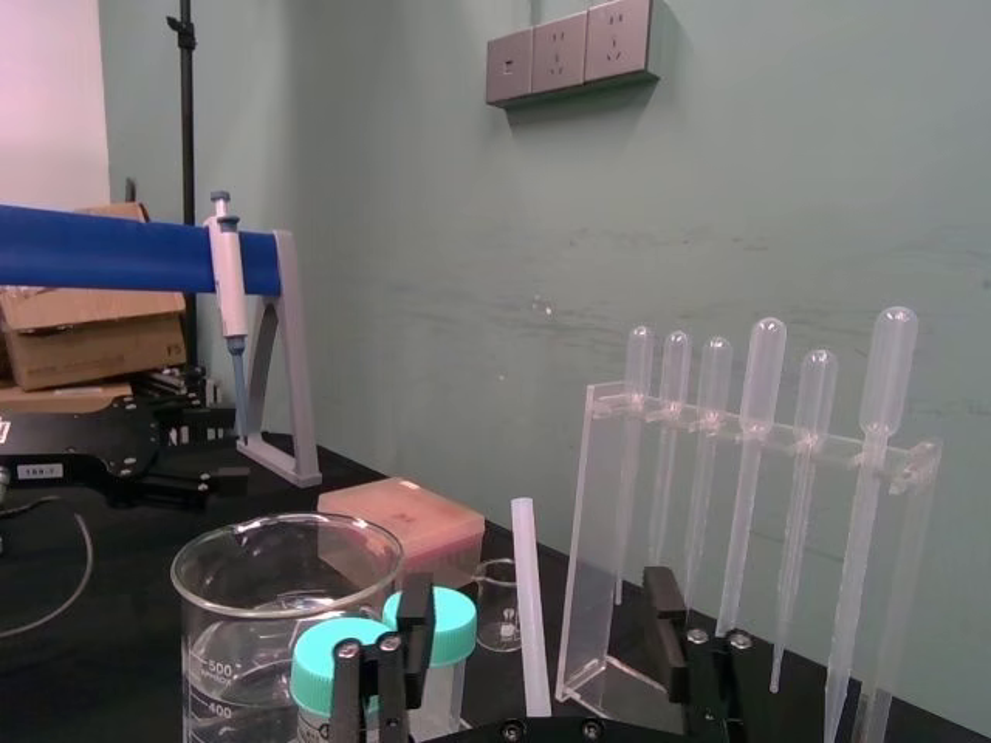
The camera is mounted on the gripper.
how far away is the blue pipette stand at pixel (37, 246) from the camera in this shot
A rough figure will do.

approximately 50cm

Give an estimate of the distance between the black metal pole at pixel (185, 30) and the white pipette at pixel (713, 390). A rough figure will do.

approximately 109cm

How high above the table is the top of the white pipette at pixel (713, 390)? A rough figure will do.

approximately 21cm

